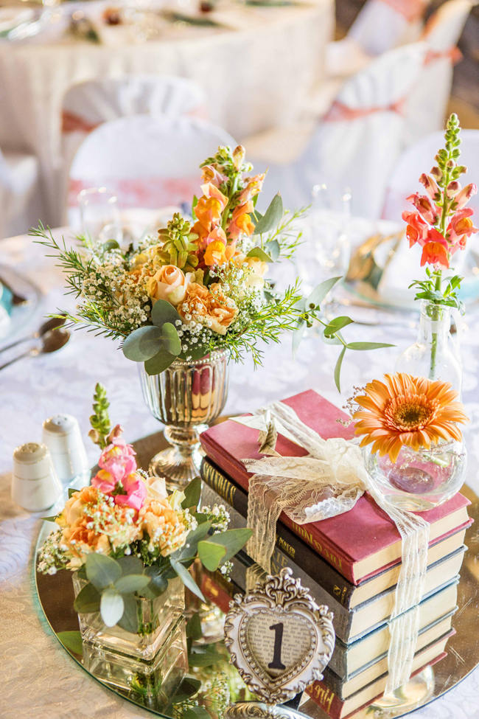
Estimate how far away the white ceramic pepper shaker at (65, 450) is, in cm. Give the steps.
Edge pixels: (55, 416), (74, 483)
Physical span ≈ 10.7 cm
Span in pixels = sqrt((74 - 55)^2 + (483 - 416)^2) = 70 px
Focal length ≈ 750 px
Depth = focal length * physical span / span in pixels = 750 * 10.7 / 70 = 114.6 cm
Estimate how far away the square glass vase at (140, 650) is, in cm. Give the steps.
Edge pixels: (170, 580), (169, 697)
Physical span ≈ 13.2 cm
Span in pixels = sqrt((170 - 169)^2 + (697 - 580)^2) = 117 px
Depth = focal length * physical span / span in pixels = 750 * 13.2 / 117 = 84.6 cm
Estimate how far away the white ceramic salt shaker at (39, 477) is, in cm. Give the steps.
Edge pixels: (36, 442), (36, 513)
Physical span ≈ 10.1 cm
Span in pixels = 513 - 442 = 71 px
Depth = focal length * physical span / span in pixels = 750 * 10.1 / 71 = 106.7 cm
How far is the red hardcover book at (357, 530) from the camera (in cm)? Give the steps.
Edge pixels: (224, 421), (391, 564)
Physical span ≈ 24.6 cm
Span in pixels = sqrt((391 - 224)^2 + (564 - 421)^2) = 220 px
Depth = focal length * physical span / span in pixels = 750 * 24.6 / 220 = 83.9 cm
